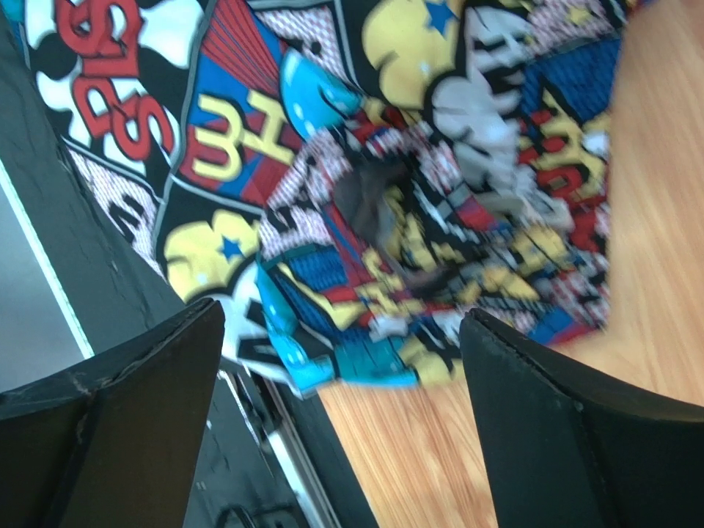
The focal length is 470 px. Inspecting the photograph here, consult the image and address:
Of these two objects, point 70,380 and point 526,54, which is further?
point 526,54

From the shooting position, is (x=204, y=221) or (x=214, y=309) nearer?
(x=214, y=309)

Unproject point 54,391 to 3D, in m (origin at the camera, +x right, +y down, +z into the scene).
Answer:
(-0.051, 0.022, 0.079)

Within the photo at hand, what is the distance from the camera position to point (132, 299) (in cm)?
33.1

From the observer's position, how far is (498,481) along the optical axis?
0.11m

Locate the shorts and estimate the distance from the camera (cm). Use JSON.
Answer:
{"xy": [407, 165], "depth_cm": 22.9}

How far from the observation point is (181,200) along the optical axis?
267 millimetres

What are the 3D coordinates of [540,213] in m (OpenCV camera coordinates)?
(0.092, -0.025, 0.233)

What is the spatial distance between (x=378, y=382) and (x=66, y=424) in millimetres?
215

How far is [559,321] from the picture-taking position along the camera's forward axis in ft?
0.80

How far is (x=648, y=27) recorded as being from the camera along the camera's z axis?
227mm

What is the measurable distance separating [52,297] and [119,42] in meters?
0.20

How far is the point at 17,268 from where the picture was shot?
0.35m

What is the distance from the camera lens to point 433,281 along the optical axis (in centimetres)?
23.1

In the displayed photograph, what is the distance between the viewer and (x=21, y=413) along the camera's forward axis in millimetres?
62

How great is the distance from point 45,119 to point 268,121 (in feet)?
0.63

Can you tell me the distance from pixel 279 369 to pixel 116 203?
5.93 inches

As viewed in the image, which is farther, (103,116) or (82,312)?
(82,312)
